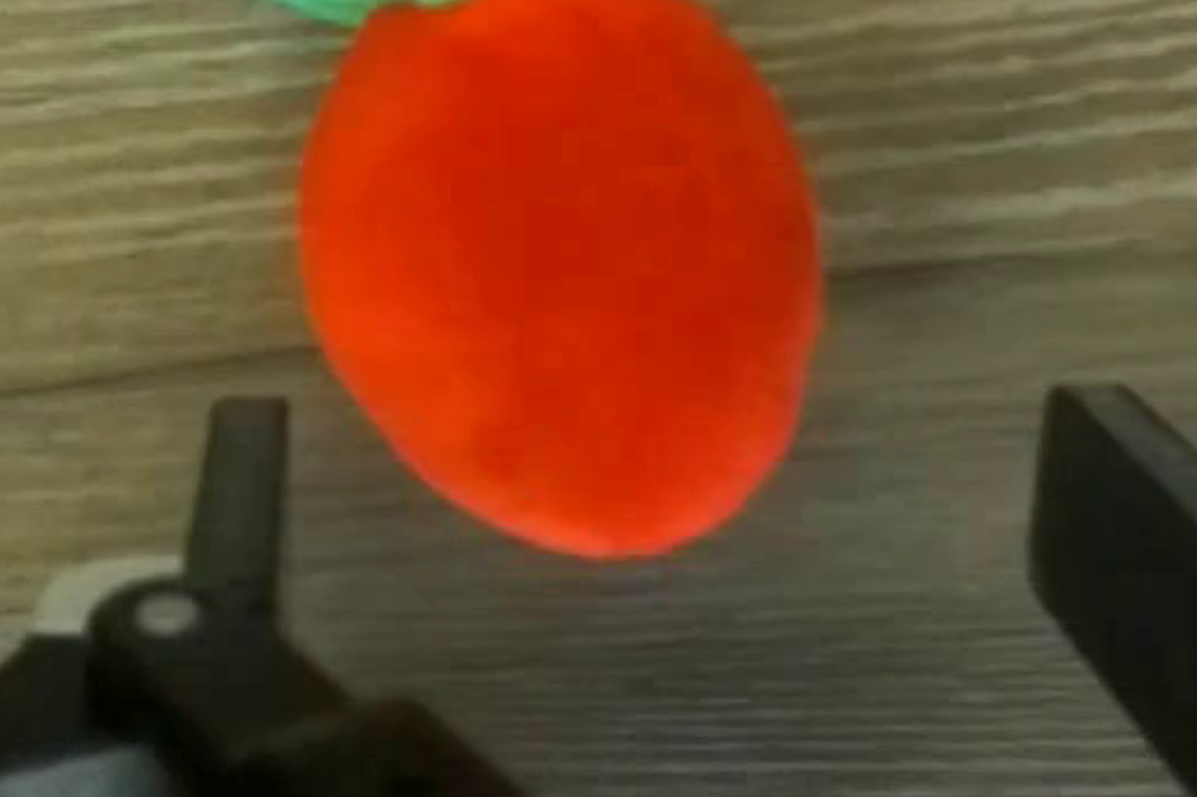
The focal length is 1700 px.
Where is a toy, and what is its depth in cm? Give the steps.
Position in the image: (569, 250)
Edge pixels: (311, 323), (738, 51)
Size in the image = √((738 - 311)² + (323 - 51)²) = 506 px
Actual size ≈ 5.4 cm
Depth = focal length × actual size / size in the image = 1700 × 5.4 / 506 = 18.1 cm
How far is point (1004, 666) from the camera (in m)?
0.218
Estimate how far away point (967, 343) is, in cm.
20.4
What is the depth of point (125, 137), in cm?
20.1
